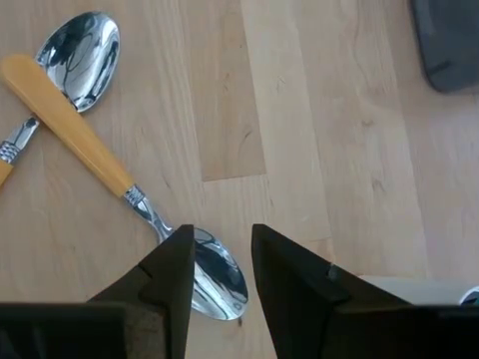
### Does dragging the orange handle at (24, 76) rightward take it away from the middle of the image?
No

### Which direction, left or right, do you sweep the orange handle to get it closer to the gripper, as the camera sees it?
Right

